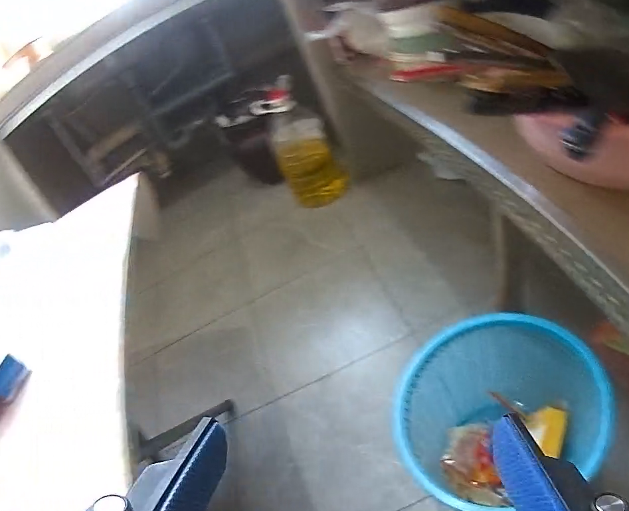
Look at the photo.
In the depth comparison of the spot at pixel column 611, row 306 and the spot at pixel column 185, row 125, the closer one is the spot at pixel column 611, row 306.
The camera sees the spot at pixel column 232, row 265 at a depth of 112.5 cm.
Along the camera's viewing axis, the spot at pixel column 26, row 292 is 39.9 cm out.
